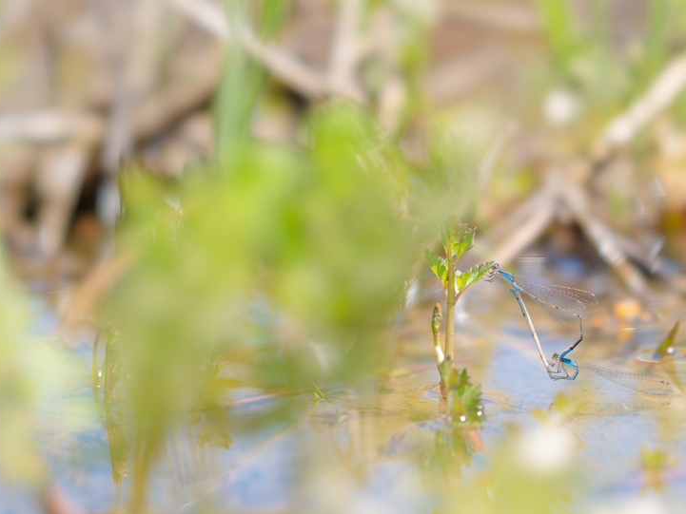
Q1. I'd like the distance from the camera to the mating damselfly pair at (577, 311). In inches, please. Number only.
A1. 11.6

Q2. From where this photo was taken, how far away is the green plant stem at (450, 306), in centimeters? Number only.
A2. 25.1

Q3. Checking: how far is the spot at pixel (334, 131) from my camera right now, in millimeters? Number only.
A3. 216

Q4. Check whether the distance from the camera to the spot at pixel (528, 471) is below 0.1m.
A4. no

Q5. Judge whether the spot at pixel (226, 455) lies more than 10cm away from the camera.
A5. yes

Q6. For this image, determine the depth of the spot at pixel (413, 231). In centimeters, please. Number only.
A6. 23.3

